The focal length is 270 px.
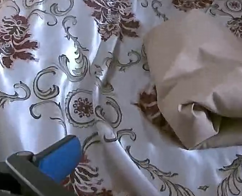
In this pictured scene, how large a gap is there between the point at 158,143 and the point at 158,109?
72 mm

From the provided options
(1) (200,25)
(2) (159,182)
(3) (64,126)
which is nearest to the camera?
(2) (159,182)

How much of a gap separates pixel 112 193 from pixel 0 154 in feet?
0.453

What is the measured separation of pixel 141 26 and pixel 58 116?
365 millimetres

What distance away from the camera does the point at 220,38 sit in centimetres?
43.9

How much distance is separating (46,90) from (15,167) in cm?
30.6

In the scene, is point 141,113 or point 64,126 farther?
point 141,113

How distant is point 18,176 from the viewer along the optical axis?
85 mm

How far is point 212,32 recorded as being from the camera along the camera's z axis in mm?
448

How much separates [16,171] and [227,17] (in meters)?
0.711

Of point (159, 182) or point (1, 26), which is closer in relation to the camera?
point (159, 182)

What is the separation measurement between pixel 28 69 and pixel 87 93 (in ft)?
0.345

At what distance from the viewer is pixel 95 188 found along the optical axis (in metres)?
0.300

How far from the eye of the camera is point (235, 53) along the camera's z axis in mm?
412

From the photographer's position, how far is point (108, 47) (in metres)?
0.522

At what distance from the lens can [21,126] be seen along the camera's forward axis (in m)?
0.321

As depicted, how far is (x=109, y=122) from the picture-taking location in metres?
0.379

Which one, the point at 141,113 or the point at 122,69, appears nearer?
the point at 141,113

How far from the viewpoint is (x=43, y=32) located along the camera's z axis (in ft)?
1.621

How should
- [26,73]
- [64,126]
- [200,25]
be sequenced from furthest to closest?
[200,25]
[26,73]
[64,126]

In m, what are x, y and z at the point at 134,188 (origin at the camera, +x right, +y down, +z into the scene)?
(0.013, 0.105, 0.294)

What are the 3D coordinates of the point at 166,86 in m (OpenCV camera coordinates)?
(0.065, -0.017, 0.378)

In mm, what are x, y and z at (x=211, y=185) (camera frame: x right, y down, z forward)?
(108, 110, 301)
